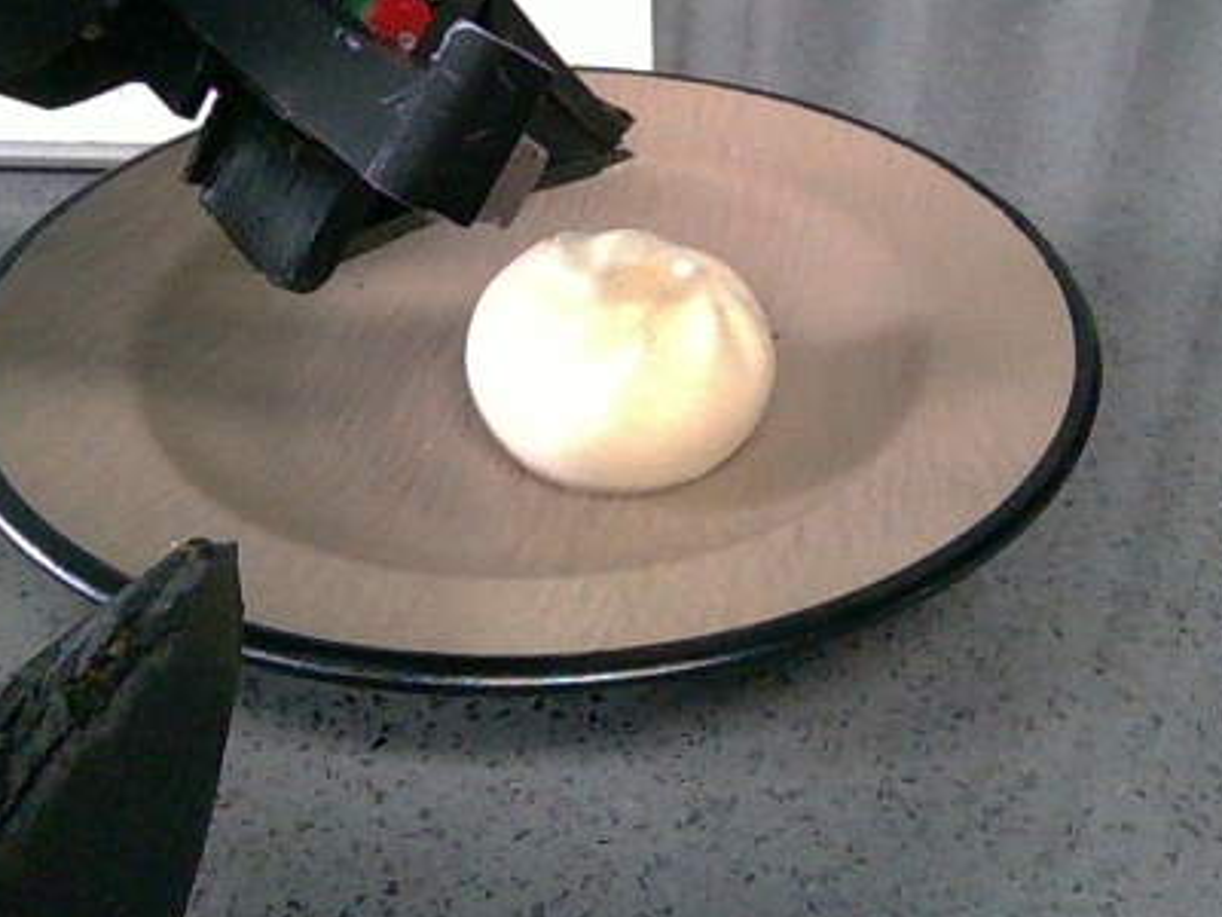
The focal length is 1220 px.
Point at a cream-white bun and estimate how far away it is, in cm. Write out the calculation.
Location: (621, 359)
Opposite edges: (465, 362), (774, 362)
Size in the image = 774 - 465 = 309 px
Physical size ~ 5.8 cm
Distance from the camera = focal length * physical size / size in the image = 1220 * 5.8 / 309 = 22.9 cm
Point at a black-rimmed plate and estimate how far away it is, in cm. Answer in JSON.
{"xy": [914, 319], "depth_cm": 26.1}
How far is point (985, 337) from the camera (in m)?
0.24
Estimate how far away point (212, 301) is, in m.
0.27
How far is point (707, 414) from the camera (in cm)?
20.9
